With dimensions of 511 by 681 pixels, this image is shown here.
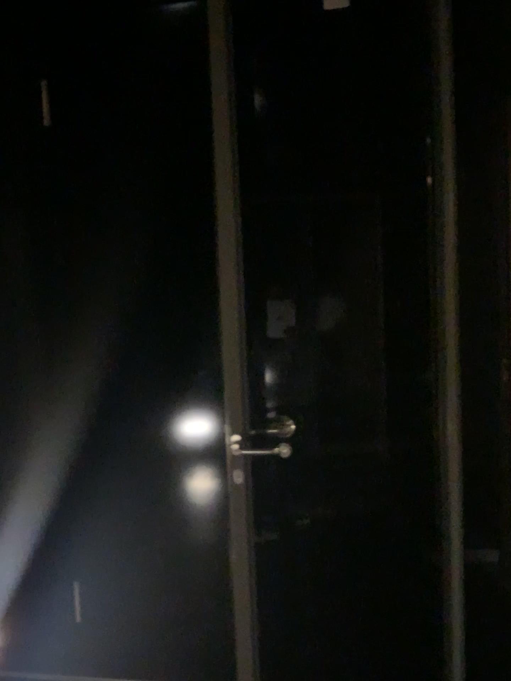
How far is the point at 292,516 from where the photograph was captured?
203 centimetres

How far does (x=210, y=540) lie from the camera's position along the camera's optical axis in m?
2.09

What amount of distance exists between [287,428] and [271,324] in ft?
1.18

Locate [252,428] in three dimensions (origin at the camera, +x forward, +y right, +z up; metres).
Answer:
(1.94, -0.01, -0.32)

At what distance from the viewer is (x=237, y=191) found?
178 centimetres

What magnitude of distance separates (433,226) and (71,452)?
4.97ft

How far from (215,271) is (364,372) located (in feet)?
2.02

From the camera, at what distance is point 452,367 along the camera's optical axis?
1.88 meters

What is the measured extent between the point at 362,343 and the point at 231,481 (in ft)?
2.09

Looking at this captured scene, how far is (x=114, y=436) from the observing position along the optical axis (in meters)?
2.12

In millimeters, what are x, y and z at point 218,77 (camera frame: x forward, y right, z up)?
(1757, -111, 785)

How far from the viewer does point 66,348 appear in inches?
84.0

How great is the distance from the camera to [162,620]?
214 centimetres

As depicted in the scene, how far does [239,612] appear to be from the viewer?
202cm

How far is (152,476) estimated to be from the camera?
6.93 feet

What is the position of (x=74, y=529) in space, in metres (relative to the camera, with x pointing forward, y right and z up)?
(2.18, -0.68, -0.75)

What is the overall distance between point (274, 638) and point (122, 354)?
117 cm

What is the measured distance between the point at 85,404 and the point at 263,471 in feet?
2.32
